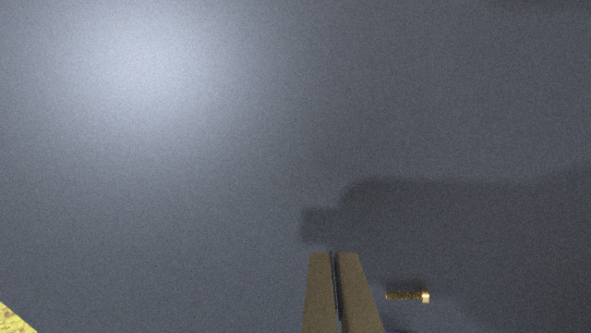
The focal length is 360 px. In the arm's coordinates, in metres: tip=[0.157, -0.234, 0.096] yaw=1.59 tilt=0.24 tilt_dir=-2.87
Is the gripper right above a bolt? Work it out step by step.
Bolt: at (409, 295)
Spot straight below the gripper: (331, 212)
Error right in the picture: about 0.032 m
Error up in the picture: about -0.035 m
Picture right, in the arm's axes = (cos(yaw), sin(yaw)) = (cos(1.59), sin(1.59)) = (-0.019, 1.000)
Picture up, in the arm's axes = (-sin(yaw), cos(yaw)) = (-1.000, -0.019)
Move = error right * picture right + error up * picture up = 0.032 * (-0.019, 1.000) + (-0.035) * (-1.000, -0.019) = (0.034, 0.033) m
Goal = tip + move = (0.157, -0.234) + (0.034, 0.033) = (0.191, -0.201) m
Distance to move = sqrt(0.034^2 + 0.033^2) = 0.047 m
Lined up (within 0.02 m)? 0.047 >= 0.02, so no
